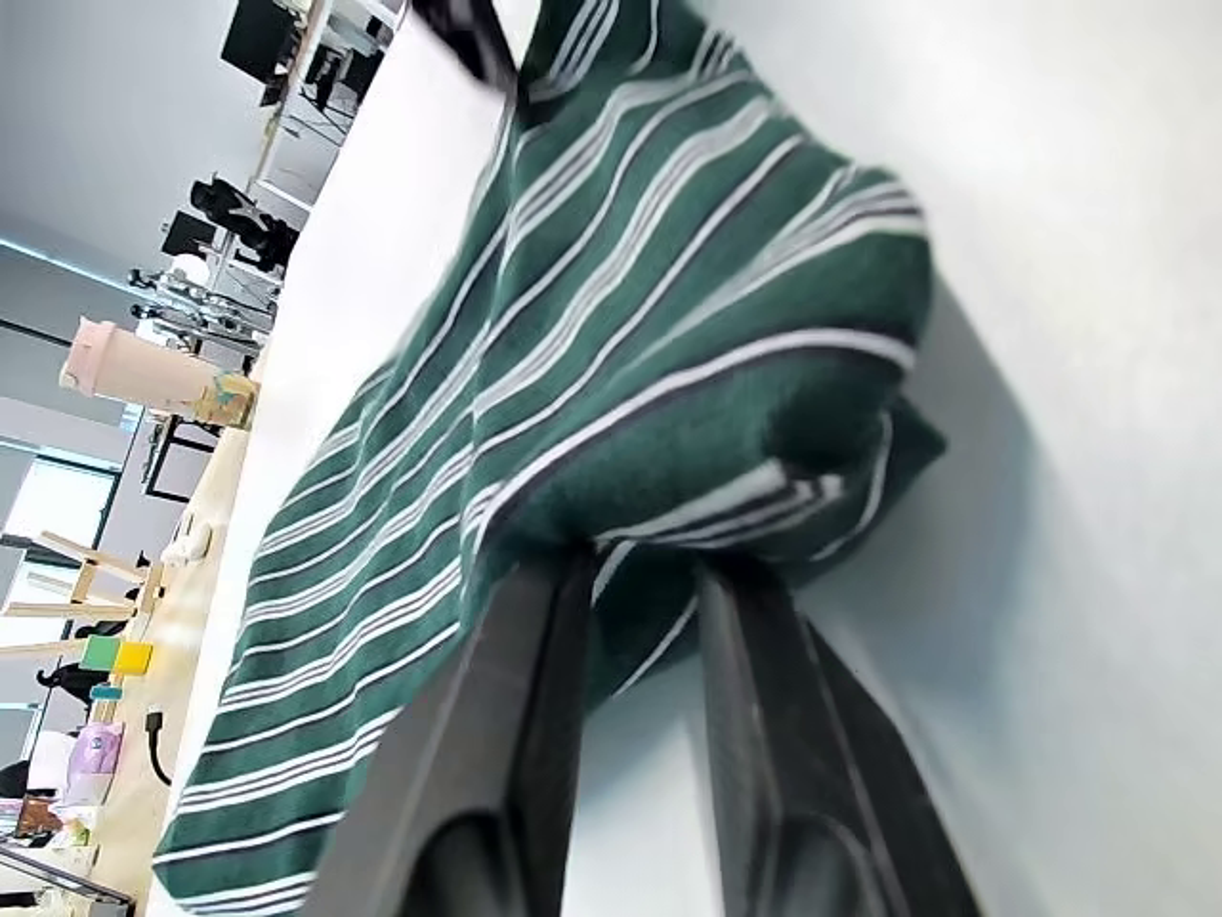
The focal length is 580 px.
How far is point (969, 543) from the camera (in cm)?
8.4
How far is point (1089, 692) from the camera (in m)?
0.071
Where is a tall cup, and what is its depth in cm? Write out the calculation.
Location: (111, 363)
Edges: (152, 408), (171, 350)
Apparent size = sqrt((171 - 152)**2 + (408 - 350)**2) = 61 px
True size ~ 7.6 cm
Depth = focal length * true size / apparent size = 580 * 7.6 / 61 = 72.3 cm
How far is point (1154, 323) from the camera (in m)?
0.075
